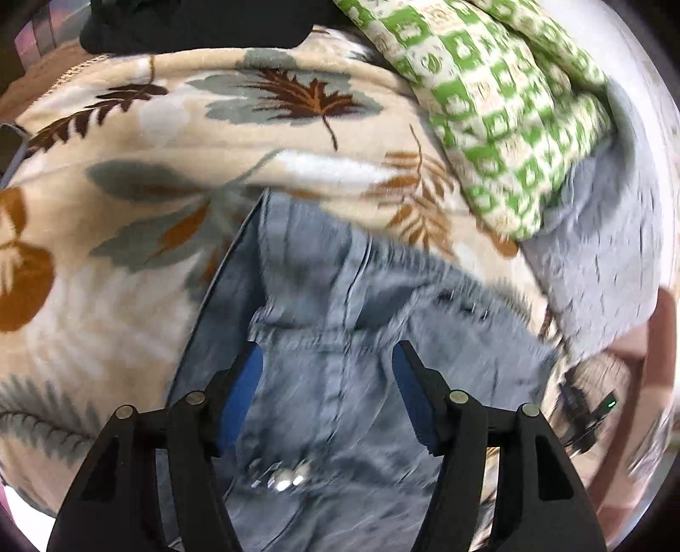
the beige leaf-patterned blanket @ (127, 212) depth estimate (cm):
13
